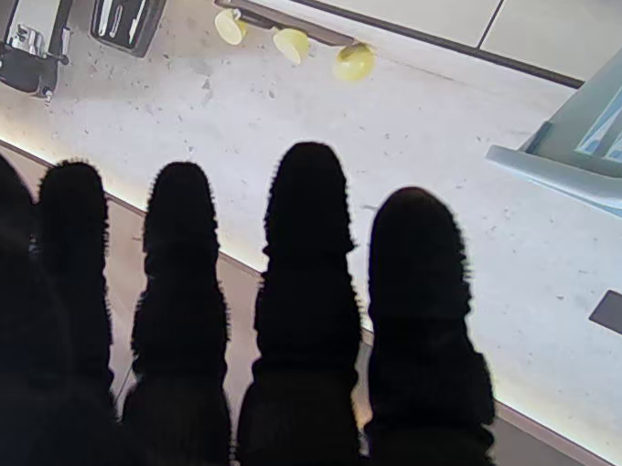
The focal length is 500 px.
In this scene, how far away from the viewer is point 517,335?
598 mm

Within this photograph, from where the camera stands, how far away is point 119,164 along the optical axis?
2.166 ft

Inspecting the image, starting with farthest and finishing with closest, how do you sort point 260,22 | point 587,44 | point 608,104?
1. point 260,22
2. point 587,44
3. point 608,104

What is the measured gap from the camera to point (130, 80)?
638 millimetres

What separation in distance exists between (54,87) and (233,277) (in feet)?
1.240

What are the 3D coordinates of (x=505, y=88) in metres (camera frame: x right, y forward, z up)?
(0.195, 0.564, 0.151)

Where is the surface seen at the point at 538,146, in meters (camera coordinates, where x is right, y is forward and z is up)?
(0.144, 0.361, 0.057)

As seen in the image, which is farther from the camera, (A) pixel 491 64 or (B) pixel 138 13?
(B) pixel 138 13

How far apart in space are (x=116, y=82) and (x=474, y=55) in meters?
0.439

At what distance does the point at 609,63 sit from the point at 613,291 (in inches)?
11.85

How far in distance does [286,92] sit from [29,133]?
39.5cm

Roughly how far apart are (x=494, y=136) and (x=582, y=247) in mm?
140

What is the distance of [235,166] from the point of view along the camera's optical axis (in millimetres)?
631

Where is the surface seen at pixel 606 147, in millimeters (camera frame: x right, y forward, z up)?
(162, 318, 49)

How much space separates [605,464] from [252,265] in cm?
42.7

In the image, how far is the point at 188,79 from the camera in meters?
0.624

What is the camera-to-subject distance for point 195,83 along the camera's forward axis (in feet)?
2.046

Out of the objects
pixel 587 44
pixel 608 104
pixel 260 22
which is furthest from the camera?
pixel 260 22

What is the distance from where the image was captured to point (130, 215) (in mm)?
669

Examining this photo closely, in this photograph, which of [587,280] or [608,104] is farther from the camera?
[587,280]

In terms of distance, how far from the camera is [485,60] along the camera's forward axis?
22.12 inches

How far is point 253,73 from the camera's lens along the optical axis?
2.001 feet
